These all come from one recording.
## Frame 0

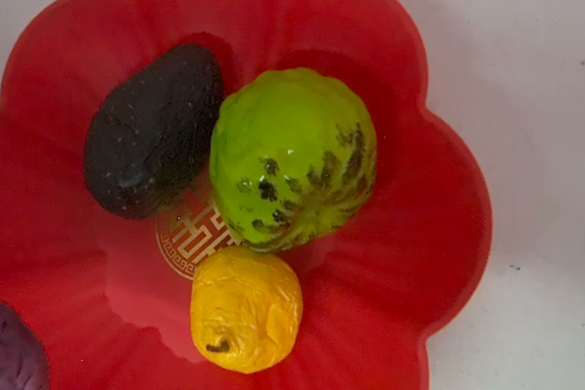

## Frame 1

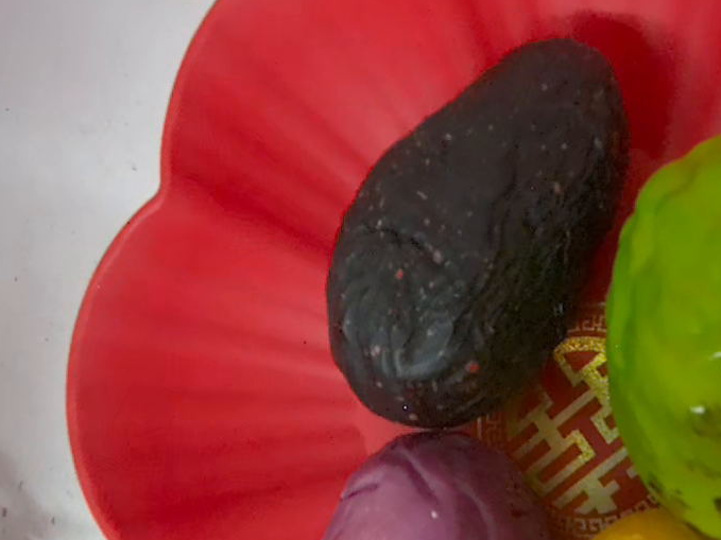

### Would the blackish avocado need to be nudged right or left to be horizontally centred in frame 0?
right

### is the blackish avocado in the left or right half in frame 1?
right

